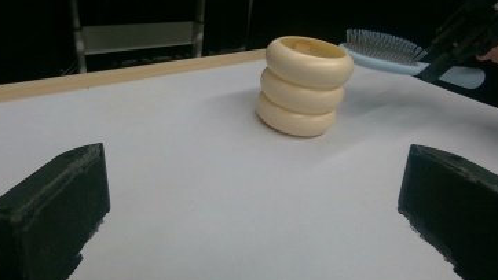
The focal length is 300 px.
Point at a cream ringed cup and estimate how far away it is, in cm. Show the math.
Position in the image: (308, 83)
Opposite edges: (260, 78), (342, 95)
Size in the image = sqrt((342 - 260)^2 + (95 - 78)^2) = 84 px
Real size ≈ 9.7 cm
Distance from the camera = focal length * real size / size in the image = 300 * 9.7 / 84 = 34.6 cm
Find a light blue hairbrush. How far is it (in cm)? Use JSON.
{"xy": [381, 47], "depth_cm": 41.0}
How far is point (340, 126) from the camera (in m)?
0.401
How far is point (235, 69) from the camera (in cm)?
52.7
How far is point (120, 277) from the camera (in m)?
0.190
